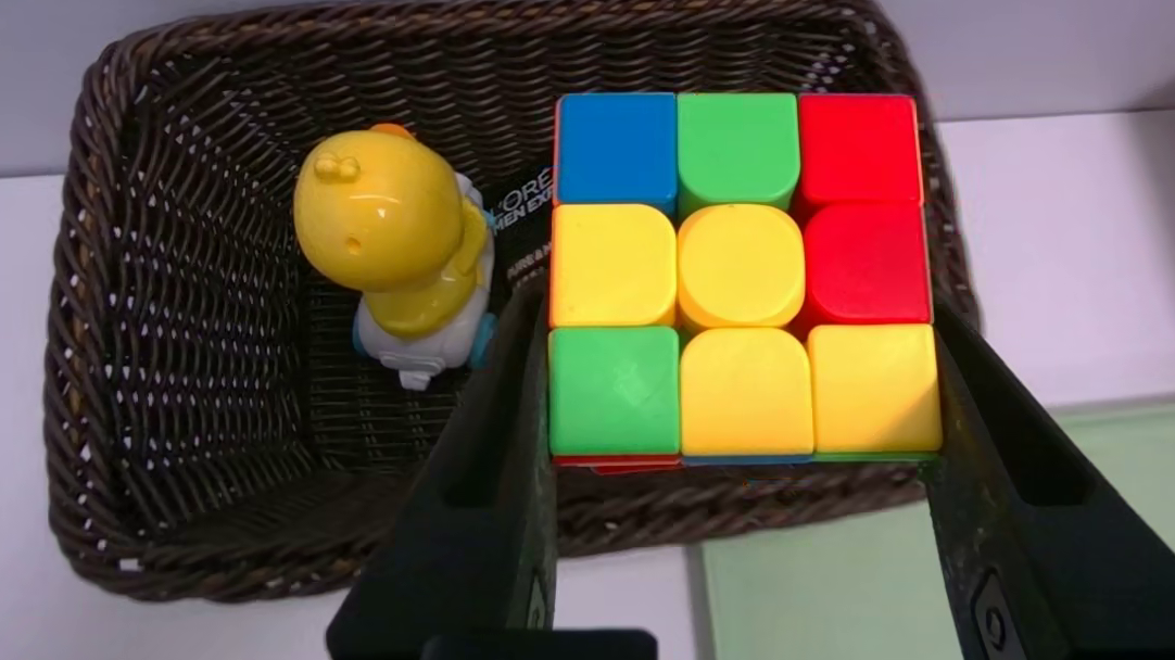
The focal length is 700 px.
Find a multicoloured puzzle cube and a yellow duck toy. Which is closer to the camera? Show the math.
Multicoloured puzzle cube: pixel (740, 274), depth ≈ 10.9 cm
Yellow duck toy: pixel (396, 237), depth ≈ 21.2 cm
Comparison: 10.9 < 21.2
Closer: multicoloured puzzle cube
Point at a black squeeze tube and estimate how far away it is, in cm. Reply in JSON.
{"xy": [527, 220], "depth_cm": 29.5}
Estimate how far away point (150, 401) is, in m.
0.232
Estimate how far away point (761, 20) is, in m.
0.268
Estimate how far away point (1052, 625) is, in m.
0.072
